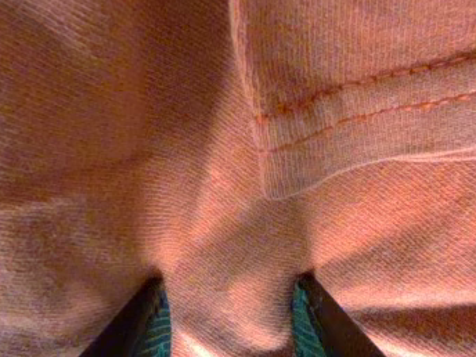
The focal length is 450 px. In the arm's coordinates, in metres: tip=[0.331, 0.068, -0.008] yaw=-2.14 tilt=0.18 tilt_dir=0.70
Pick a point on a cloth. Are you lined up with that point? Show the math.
Cloth: pixel (226, 92)
Where the gripper would land: (233, 290)
Gap right in the image ≈ -0.003 m
Gap up in the image ≈ 0.043 m
Image right, in the arm's axes = (cos(yaw), sin(yaw)) = (cos(-2.14), sin(-2.14)) = (-0.539, -0.842)
Image up, in the arm's axes = (-sin(yaw), cos(yaw)) = (0.842, -0.539)
Move = gap right * image right + gap up * image up = -0.003 * (-0.539, -0.842) + 0.043 * (0.842, -0.539) = (0.038, -0.021) m
New position = tip + move = (0.331, 0.068) + (0.038, -0.021) = (0.369, 0.047) m
Distance to move = sqrt(0.038^2 + (-0.021)^2) = 0.043 m
Lined up (within 0.02 m)? 0.043 >= 0.02, so no
